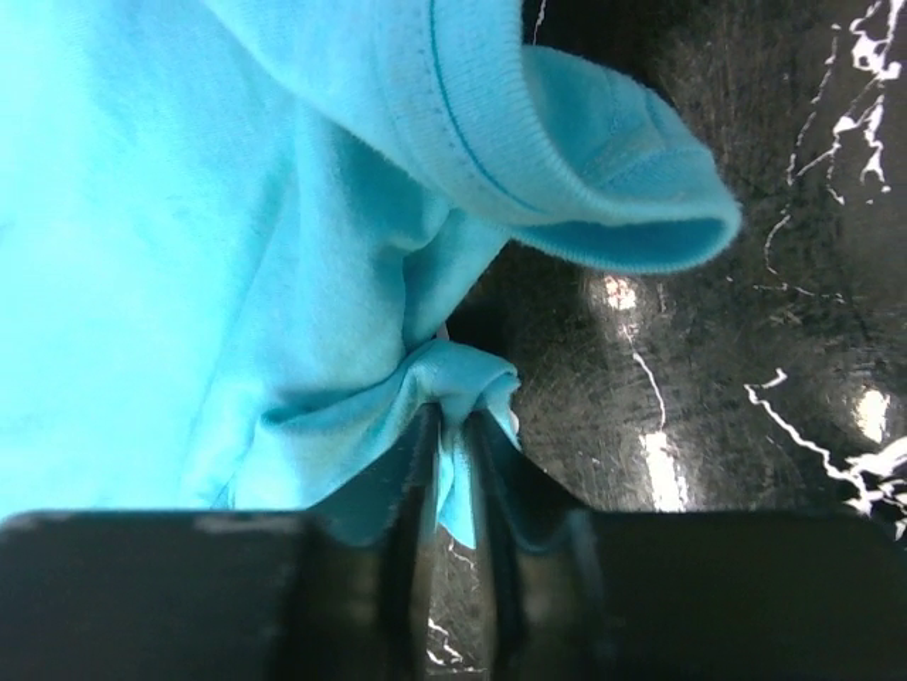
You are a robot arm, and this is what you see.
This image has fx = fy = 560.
Operator: How far in the gripper's pointing direction does the cloth at pixel (x=257, y=195) lie beyond the fingertips, in centimeters? Leave out the unit.
Robot: 3.5
Operator: Does reaching the cloth at pixel (x=257, y=195) mean moving the hand left or right?
Robot: left
